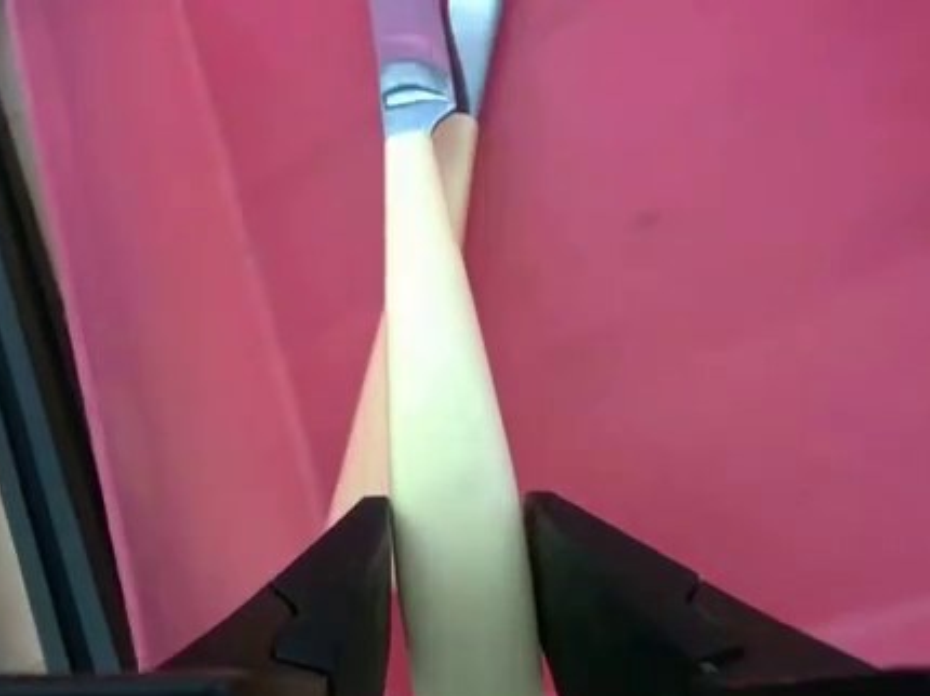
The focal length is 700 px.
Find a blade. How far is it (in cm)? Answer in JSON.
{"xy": [427, 85], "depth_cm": 14.3}
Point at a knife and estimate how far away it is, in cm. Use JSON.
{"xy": [455, 498], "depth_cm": 9.9}
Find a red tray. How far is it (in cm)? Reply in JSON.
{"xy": [773, 230], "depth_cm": 14.9}
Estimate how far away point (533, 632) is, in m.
0.09
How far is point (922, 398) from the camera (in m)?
0.14
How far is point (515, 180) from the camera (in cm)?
16.8
